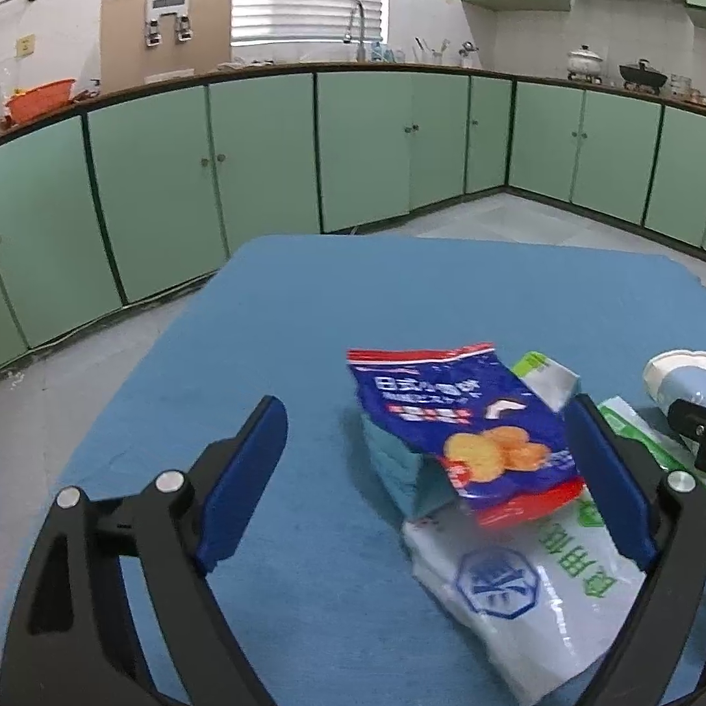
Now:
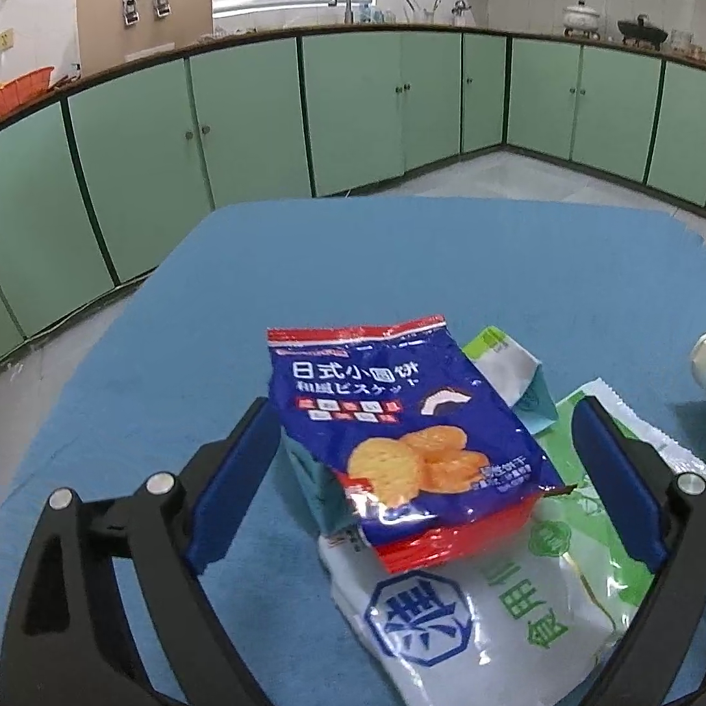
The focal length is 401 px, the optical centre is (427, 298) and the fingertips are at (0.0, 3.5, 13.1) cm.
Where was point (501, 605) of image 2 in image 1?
[560, 568]
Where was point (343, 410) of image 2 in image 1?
[426, 414]
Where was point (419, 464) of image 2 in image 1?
[500, 451]
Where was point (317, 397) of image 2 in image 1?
[403, 404]
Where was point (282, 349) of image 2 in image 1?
[362, 366]
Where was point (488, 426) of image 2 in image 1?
[542, 425]
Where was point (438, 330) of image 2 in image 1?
[489, 354]
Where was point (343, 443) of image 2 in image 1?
[436, 437]
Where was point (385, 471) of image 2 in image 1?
[475, 456]
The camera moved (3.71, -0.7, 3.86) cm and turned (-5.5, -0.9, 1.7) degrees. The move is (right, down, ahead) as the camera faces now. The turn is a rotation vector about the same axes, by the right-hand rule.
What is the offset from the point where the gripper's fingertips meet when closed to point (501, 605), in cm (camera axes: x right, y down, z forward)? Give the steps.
In image 1: (560, 568)
Lens distortion: too large to triangulate
Depth by eye ≈ 10.9 cm
Right of the camera ≈ 2.6 cm
Down from the camera ≈ 10.8 cm
From the fingertips = (right, down, depth) - fingertips = (2.6, 10.8, 10.9) - (0.0, 3.5, 13.1) = (2.6, 7.3, -2.2) cm
Is that point where the fingertips would close? no
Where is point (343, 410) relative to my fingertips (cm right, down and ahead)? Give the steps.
In image 1: (426, 414)
Lens distortion: small
With the camera's turn undone = (426, 414) rotated by (5.5, 0.9, -1.7) degrees = (435, 373)
Disparity in x = 435 - 343 = 92 px
Pixels from centre = 435 - 427 = 8 px
Depth = (focal length · move right - pixels from centre · move ahead) / disparity = (401 · 3.71 - 8 · 3.86) / 92 = (1487.71 - 30.88) / 92 = 1456.83 / 92 = 15.8 cm
Right of the camera ≈ -3.5 cm
Down from the camera ≈ 4.6 cm
From the fingertips = (right, down, depth) - fingertips = (-3.5, 4.6, 15.8) - (0.0, 3.5, 13.1) = (-3.5, 1.1, 2.7) cm
Is that point where the fingertips would close? no
